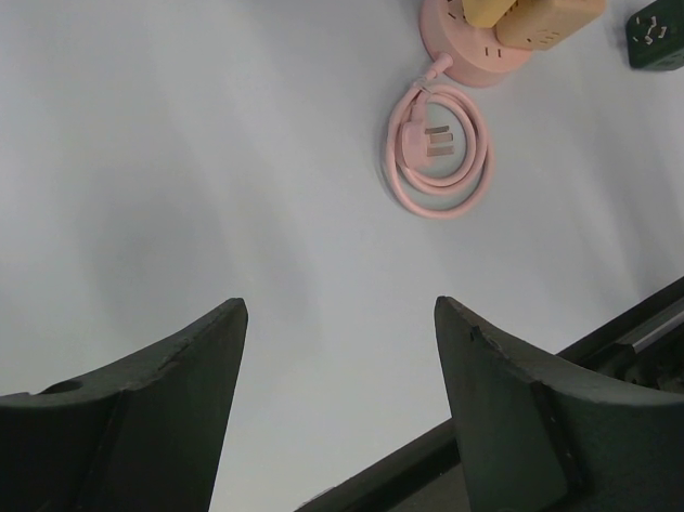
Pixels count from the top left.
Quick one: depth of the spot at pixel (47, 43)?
27.6 centimeters
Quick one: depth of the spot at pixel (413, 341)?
34.4 centimeters
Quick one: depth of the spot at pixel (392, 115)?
34.3 centimeters
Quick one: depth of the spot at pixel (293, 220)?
32.0 centimeters
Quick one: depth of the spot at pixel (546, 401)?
6.8 centimeters
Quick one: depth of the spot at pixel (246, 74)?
31.6 centimeters
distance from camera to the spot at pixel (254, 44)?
31.9 centimeters
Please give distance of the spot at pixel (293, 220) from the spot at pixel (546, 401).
26.6 centimeters
